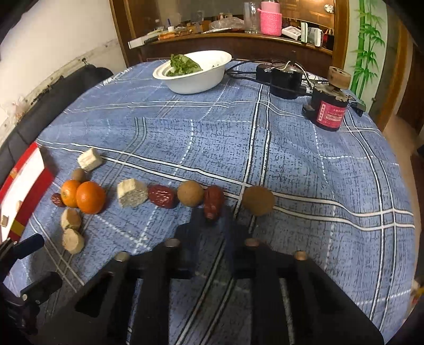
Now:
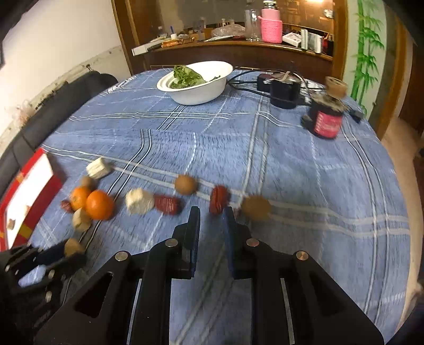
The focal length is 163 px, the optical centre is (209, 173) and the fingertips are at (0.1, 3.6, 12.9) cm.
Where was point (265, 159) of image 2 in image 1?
[267, 147]
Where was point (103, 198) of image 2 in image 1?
[95, 190]
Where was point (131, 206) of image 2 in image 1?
[123, 198]
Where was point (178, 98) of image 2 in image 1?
[175, 87]
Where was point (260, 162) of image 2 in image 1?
[262, 149]
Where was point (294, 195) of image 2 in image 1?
[299, 186]
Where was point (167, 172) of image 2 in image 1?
[162, 162]
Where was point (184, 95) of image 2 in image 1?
[181, 84]
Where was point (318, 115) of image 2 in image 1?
[321, 104]
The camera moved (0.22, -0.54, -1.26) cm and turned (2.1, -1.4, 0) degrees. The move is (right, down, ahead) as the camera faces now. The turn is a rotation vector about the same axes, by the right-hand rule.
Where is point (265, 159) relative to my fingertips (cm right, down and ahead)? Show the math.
Same point in image 1: (267, 147)
Lens distortion: small
Corrected for the turn = (267, 147) rotated by (-2.1, 1.4, 0) degrees = (271, 153)
Disparity in x = 271 - 265 = 6 px, too small to triangulate
Estimated depth ≈ 16.3 cm
Right of the camera ≈ 5.8 cm
Down from the camera ≈ -1.4 cm
Offset = (right, down, depth) - fingertips = (5.8, -1.4, 16.3) - (0.1, 3.6, 12.9) = (5.7, -5.0, 3.4) cm
Between the fingers? no
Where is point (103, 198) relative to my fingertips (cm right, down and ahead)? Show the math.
Same point in image 1: (95, 190)
Lens distortion: too large to triangulate
Estimated depth ≈ 14.6 cm
Right of the camera ≈ -11.3 cm
Down from the camera ≈ 2.7 cm
Offset = (right, down, depth) - fingertips = (-11.3, 2.7, 14.6) - (0.1, 3.6, 12.9) = (-11.4, -0.9, 1.7) cm
Between the fingers? no
